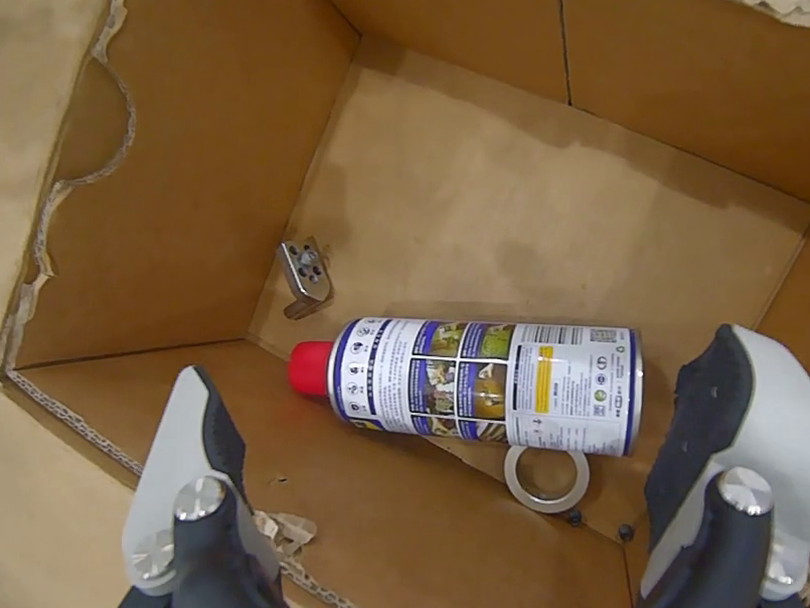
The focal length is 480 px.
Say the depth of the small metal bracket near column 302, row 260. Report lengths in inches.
approx. 11.7 in
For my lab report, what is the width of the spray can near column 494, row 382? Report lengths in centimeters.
approx. 5.9 cm
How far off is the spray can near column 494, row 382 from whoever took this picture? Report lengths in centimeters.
approx. 23.0 cm
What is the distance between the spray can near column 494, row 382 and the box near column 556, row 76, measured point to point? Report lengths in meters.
approx. 0.156 m
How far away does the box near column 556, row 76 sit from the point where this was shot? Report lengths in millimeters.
approx. 238 mm
